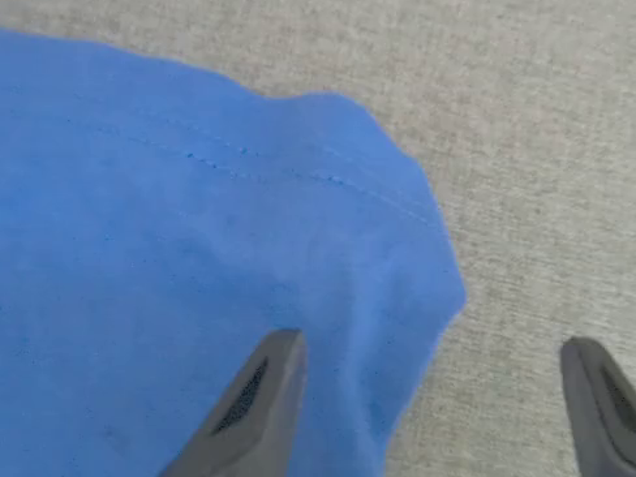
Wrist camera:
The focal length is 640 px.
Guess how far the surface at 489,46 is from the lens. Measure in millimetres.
The surface at 489,46 sits about 151 millimetres away.
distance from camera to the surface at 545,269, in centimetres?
13.8 centimetres, roughly.
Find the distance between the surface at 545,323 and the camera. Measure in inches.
That's 5.3 inches.
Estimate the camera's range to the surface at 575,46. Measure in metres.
It's about 0.152 metres away.
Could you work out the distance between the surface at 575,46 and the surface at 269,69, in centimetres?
About 7.3 centimetres apart.
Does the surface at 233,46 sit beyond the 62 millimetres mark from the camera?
yes
